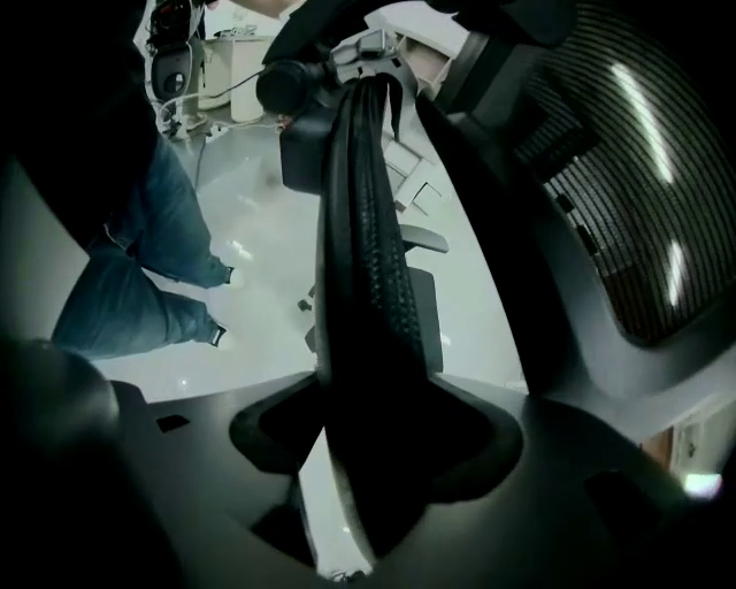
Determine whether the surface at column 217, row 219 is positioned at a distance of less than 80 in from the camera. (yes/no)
yes

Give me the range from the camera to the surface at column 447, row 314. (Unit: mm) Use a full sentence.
The distance between the lens and the surface at column 447, row 314 is 1510 mm.

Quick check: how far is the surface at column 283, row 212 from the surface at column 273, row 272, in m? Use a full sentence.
The straight-line distance between the surface at column 283, row 212 and the surface at column 273, row 272 is 0.496 m.

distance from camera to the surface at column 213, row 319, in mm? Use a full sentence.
The surface at column 213, row 319 is at a depth of 768 mm.

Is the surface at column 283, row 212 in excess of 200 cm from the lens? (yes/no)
no

